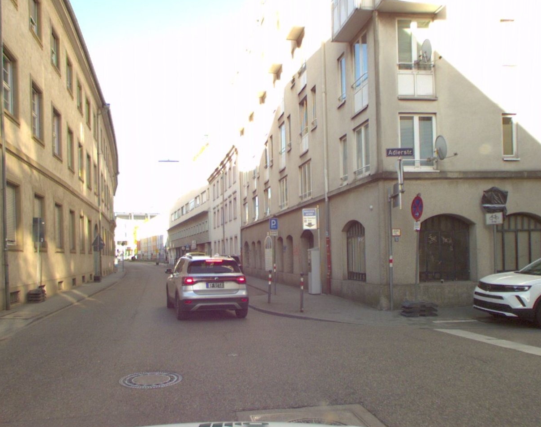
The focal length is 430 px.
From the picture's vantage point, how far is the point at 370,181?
12.7 meters

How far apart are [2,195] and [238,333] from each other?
30.3 ft

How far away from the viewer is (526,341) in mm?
7508

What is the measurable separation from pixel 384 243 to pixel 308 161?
6.95m

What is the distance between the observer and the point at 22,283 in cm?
1376

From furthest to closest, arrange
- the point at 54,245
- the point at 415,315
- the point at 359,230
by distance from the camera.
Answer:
the point at 54,245, the point at 359,230, the point at 415,315

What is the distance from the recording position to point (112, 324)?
9372mm

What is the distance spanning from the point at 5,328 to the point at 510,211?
1360cm

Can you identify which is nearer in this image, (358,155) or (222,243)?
(358,155)

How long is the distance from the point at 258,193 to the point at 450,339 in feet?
66.4

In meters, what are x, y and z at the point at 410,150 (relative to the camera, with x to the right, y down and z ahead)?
(3.77, -1.67, 12.67)

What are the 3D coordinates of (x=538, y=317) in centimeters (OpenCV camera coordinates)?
(537, 211, 924)

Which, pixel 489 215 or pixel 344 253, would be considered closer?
pixel 489 215

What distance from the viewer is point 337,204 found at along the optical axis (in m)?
15.0

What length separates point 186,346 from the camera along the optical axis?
6.87 m

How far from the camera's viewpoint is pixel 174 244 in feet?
240

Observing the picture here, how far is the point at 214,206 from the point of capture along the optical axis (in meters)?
45.9

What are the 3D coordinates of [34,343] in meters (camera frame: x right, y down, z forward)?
(-4.38, 2.37, 7.42)

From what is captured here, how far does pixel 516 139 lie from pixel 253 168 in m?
17.8

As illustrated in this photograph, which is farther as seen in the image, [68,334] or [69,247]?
[69,247]

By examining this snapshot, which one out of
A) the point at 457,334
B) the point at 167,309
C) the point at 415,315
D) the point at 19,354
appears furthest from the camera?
the point at 167,309

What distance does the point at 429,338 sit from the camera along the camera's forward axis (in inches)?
301

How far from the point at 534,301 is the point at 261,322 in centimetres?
554
